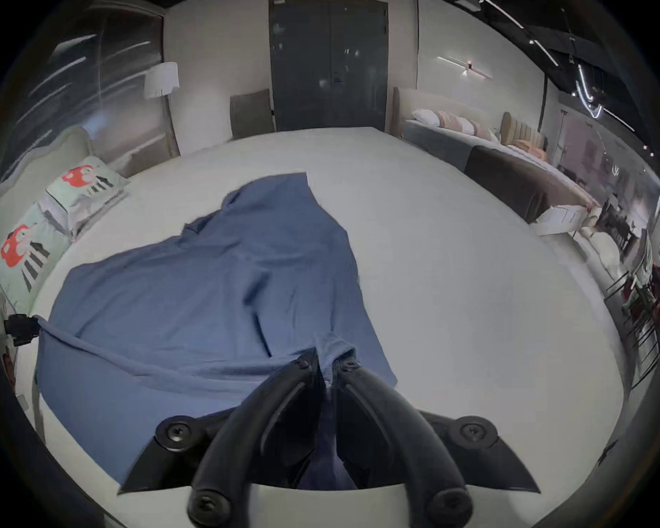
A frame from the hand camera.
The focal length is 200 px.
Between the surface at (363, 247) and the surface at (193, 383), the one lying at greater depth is the surface at (363, 247).
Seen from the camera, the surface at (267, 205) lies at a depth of 27.2 centimeters.
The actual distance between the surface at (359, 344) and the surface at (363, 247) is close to 12.4 centimeters.
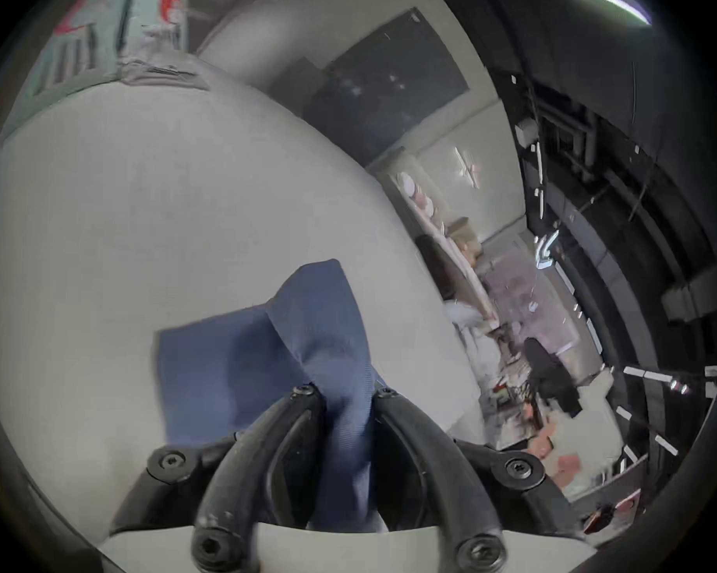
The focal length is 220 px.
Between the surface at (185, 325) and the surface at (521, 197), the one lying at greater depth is the surface at (521, 197).
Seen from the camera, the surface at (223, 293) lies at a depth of 21.3 centimeters.
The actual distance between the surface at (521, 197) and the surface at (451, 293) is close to 450.7 centimeters.
